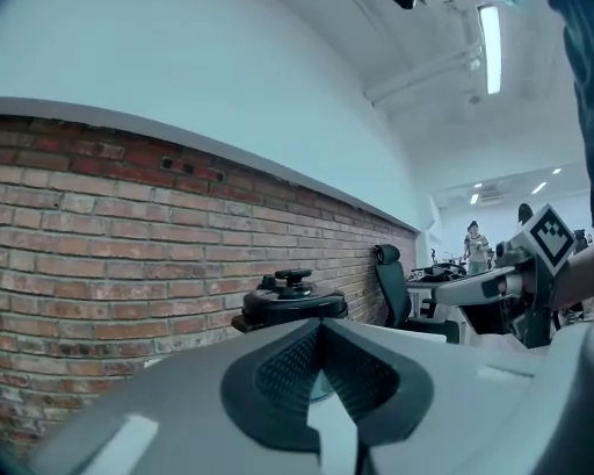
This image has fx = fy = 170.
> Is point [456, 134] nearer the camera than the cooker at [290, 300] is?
No.
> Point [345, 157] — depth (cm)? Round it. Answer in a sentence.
Point [345, 157] lies at roughly 100 centimetres from the camera.
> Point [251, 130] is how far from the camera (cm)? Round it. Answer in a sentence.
The depth of point [251, 130] is 58 centimetres.
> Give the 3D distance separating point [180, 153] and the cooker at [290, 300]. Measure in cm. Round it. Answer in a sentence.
The cooker at [290, 300] lies at a distance from point [180, 153] of about 61 centimetres.
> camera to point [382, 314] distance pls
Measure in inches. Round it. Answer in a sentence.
Along the camera's viewing axis, point [382, 314] is 56 inches out.
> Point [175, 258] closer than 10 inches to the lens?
No.
